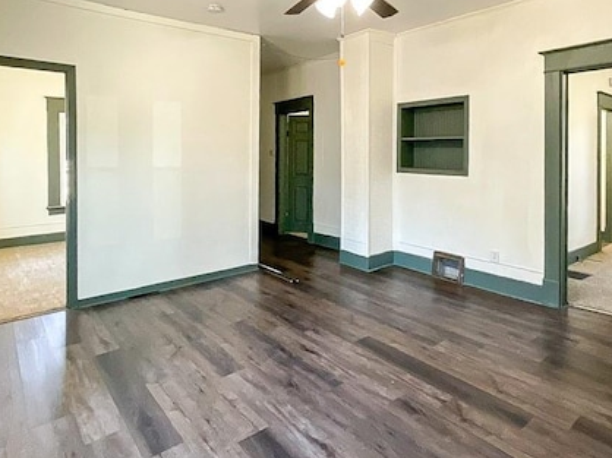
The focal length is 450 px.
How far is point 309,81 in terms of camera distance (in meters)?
6.93

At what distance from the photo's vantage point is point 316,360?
10.2 feet

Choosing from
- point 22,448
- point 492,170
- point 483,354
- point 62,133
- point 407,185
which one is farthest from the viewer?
point 62,133

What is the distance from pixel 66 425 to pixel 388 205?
3.94 metres

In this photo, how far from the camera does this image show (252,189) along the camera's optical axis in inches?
215

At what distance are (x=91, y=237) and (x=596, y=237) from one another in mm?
6423

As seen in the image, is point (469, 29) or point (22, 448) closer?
point (22, 448)

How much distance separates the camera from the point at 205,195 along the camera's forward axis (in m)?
5.14

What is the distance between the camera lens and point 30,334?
151 inches

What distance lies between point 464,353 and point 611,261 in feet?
12.9

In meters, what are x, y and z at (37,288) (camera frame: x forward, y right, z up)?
(5.12, -2.77, -0.62)

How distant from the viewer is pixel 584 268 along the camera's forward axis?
5321 millimetres

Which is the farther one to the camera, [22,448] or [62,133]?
[62,133]

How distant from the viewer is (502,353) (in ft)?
10.1

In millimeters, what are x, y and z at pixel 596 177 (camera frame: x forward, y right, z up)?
(6118, 4244, 748)

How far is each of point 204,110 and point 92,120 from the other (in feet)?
3.59

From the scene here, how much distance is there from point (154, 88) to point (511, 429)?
428 centimetres

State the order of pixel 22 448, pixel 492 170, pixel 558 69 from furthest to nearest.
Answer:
pixel 492 170 → pixel 558 69 → pixel 22 448

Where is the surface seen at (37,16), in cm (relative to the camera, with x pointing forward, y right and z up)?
(407, -224, 180)

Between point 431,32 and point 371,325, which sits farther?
point 431,32

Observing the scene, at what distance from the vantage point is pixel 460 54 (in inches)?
179

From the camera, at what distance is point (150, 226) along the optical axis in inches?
189

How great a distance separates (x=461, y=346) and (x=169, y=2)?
3.87 metres
